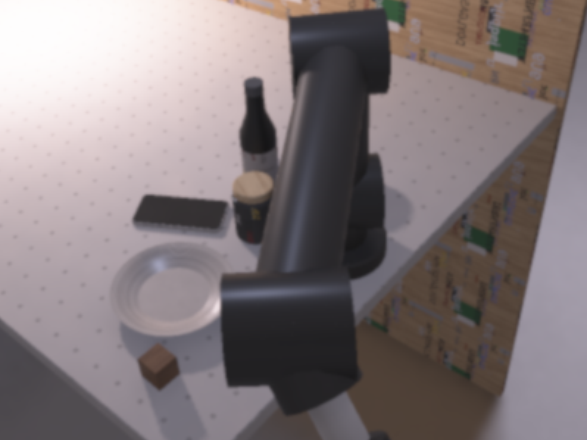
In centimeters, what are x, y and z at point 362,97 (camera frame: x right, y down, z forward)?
(8.0, -14.5, 95.5)

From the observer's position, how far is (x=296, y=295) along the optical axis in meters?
0.722

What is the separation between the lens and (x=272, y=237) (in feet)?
2.599

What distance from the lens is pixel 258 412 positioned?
103.8 cm

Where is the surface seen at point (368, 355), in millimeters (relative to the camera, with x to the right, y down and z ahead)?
(197, 364, 2197)

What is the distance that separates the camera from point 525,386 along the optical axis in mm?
2119

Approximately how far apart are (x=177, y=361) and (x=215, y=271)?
7.40 inches

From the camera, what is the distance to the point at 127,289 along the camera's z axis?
1187 mm

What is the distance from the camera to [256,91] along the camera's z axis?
1.190m

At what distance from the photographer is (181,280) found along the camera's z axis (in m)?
1.208

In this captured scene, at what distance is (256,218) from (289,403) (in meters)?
0.518

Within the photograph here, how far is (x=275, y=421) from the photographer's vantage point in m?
2.048

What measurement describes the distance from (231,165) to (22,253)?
40.1 cm

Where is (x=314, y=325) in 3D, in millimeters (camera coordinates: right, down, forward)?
(17, 93, 710)

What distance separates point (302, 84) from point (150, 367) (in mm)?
422

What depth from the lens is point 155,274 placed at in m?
1.219
